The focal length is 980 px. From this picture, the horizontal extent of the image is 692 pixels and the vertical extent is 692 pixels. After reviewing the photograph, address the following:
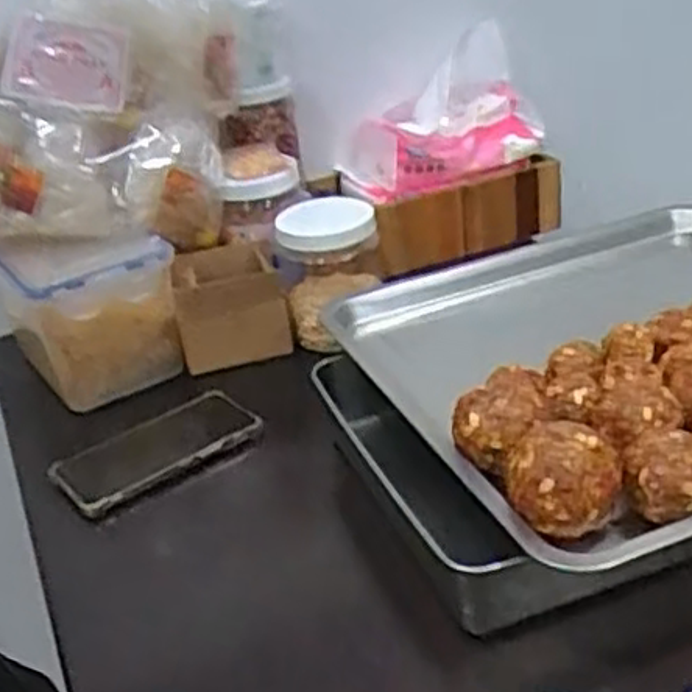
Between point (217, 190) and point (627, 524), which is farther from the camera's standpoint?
point (217, 190)

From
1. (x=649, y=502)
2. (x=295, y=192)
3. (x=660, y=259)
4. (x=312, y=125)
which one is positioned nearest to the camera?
(x=649, y=502)

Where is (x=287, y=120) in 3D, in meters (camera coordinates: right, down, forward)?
(-0.061, -0.237, 1.049)

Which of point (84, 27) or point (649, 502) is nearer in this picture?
point (649, 502)

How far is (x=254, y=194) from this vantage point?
97.7 cm

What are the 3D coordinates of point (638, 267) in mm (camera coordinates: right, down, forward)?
(265, -71, 893)

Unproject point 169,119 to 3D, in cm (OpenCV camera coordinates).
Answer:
(-16.8, -21.6, 95.1)

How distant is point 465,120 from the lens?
117.8 centimetres

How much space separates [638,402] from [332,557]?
0.540 m

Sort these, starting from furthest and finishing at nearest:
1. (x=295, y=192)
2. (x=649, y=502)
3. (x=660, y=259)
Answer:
(x=295, y=192) → (x=660, y=259) → (x=649, y=502)

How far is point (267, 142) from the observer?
1.049m

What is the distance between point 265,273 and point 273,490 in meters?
0.261

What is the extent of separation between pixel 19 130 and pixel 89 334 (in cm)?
20.1

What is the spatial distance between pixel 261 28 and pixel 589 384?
577 mm

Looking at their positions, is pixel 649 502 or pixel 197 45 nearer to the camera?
pixel 649 502

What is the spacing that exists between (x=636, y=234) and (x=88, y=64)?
1.756 ft

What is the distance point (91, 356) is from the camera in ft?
2.945

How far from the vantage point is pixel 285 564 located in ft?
3.550

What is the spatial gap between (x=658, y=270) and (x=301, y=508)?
1.486 ft

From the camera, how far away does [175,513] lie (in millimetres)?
1088

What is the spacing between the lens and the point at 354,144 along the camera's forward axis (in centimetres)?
113.5

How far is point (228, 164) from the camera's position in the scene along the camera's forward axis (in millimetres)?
973

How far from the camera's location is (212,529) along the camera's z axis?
42.80 inches
